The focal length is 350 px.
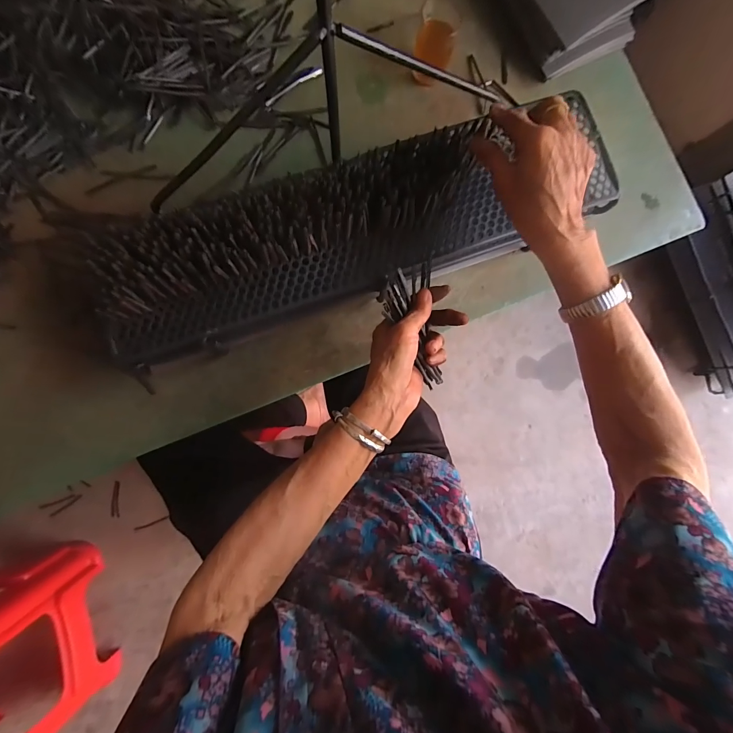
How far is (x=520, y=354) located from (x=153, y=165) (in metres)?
1.054

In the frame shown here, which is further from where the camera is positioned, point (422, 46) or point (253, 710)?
point (422, 46)

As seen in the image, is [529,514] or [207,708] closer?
[207,708]

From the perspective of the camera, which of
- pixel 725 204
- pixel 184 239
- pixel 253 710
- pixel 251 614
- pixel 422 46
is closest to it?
pixel 253 710

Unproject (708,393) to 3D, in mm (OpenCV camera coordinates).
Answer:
(1183, 94, 1197)

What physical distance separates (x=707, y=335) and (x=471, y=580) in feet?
4.152

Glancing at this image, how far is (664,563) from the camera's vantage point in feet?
0.733

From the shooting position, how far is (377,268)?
1.266 feet

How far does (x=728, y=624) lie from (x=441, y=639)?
6.27 inches

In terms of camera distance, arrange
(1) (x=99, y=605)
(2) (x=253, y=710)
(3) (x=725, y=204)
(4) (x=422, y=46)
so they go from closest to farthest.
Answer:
(2) (x=253, y=710), (4) (x=422, y=46), (1) (x=99, y=605), (3) (x=725, y=204)

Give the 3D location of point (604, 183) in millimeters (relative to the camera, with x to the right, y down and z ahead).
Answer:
(285, -219, 415)

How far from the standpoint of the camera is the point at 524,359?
1124 mm

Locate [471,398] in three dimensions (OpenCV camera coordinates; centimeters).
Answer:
(33.7, 10.2, 110.6)

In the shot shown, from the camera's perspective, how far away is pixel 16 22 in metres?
0.406

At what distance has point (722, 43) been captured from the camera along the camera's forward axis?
108.3 cm

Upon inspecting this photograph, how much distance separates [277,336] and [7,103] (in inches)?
18.06

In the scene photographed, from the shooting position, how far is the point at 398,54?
294 millimetres

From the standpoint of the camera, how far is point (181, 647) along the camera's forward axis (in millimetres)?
251

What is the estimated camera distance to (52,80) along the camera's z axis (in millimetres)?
439

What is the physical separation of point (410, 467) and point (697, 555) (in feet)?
1.008

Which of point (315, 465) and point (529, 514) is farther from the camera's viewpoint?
point (529, 514)

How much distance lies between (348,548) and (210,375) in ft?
0.887

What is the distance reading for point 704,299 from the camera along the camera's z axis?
3.413 ft
